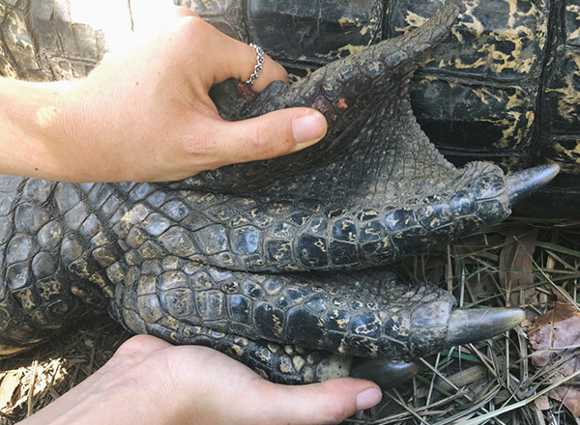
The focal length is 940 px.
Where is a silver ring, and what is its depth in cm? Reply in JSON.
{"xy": [257, 65], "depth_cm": 46.1}
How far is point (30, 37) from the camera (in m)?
0.504
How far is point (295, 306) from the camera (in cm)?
46.8
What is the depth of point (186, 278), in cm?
48.8
